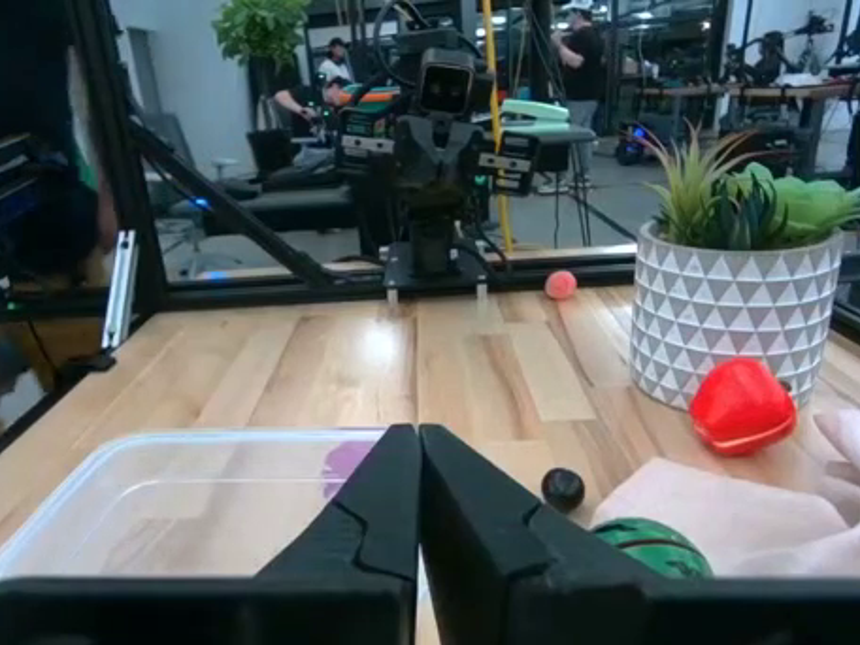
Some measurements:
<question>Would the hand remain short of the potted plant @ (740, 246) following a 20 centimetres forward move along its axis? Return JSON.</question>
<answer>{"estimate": true}</answer>
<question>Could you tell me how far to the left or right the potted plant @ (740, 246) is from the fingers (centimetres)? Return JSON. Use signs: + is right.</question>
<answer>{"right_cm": 24.0}</answer>
